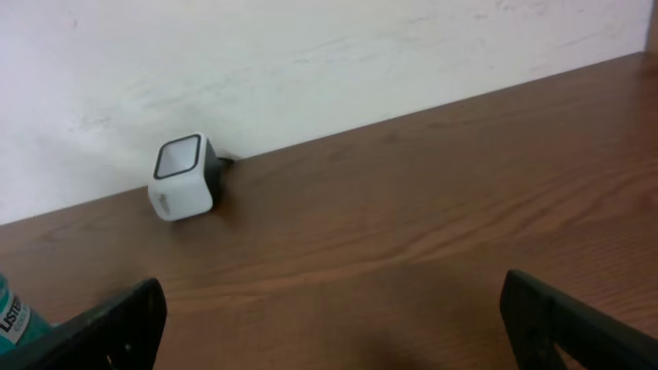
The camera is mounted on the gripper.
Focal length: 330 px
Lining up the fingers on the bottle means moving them 9.9 inches left and 6.0 inches down.
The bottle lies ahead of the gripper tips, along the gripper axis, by 5.0 inches.
